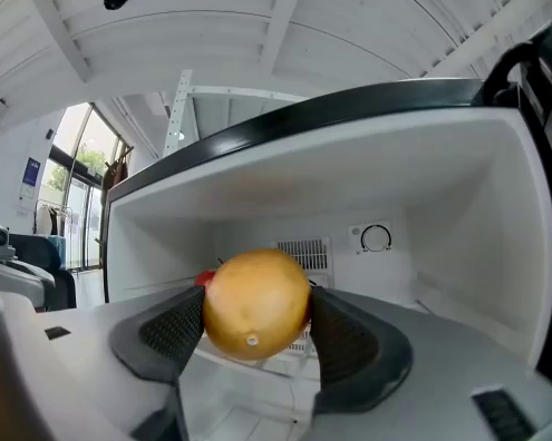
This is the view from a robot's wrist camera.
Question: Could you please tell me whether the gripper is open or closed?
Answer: The gripper is partly closed, with its fingers around a round object.

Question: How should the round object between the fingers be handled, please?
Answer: Gently, without squeezing too hard.

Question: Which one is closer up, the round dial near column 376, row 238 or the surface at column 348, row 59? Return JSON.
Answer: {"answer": "round dial near column 376, row 238"}

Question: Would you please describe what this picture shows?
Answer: A gripper holds a round, yellow-orange object in front of the open, white interior of a fridge-like compartment, in a bright room with a white ceiling and tall windows.

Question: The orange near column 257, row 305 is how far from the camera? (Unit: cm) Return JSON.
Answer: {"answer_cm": 7.8}

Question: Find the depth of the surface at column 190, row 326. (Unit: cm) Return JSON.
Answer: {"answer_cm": 7.1}

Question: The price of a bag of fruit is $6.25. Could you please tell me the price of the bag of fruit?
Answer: The bag of fruit costs $6.25.

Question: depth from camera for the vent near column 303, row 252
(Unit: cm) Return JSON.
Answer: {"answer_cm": 27.9}

